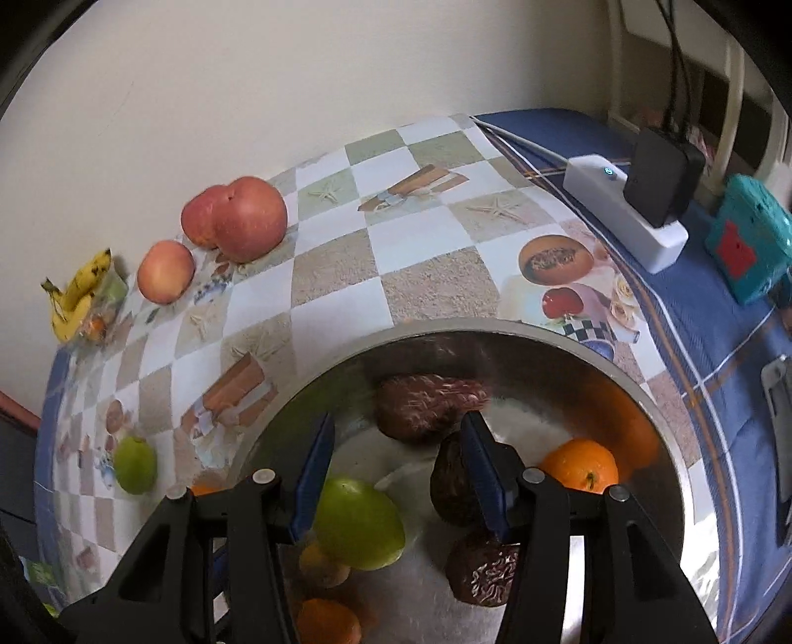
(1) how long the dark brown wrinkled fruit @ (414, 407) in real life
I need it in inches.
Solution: About 2.1 inches.
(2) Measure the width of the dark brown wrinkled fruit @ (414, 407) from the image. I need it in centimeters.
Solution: 3.1 centimeters or so.
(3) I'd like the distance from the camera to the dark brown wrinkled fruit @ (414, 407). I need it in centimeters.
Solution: Looks like 13.7 centimeters.
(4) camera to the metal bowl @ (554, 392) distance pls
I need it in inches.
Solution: Maybe 5.2 inches.
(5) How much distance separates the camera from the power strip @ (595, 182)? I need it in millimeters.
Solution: That's 175 millimeters.
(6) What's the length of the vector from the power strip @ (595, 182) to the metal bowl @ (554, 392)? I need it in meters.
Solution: 0.174 meters or so.
